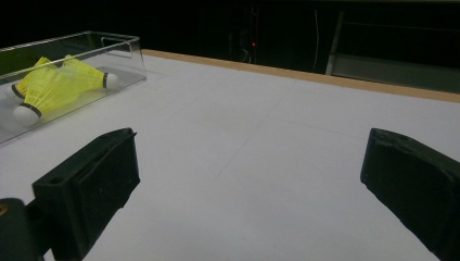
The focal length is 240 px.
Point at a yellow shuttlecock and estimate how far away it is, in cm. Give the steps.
Pixel: (51, 94)
Edges: (29, 76), (49, 110)
Size in pixels = √((49 − 29)² + (110 − 76)²) = 39 px
Physical size ≈ 4.8 cm
Depth = focal length × physical size / size in pixels = 240 × 4.8 / 39 = 29.5 cm
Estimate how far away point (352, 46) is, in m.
1.373
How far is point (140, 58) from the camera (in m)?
0.416
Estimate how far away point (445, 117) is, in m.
0.316
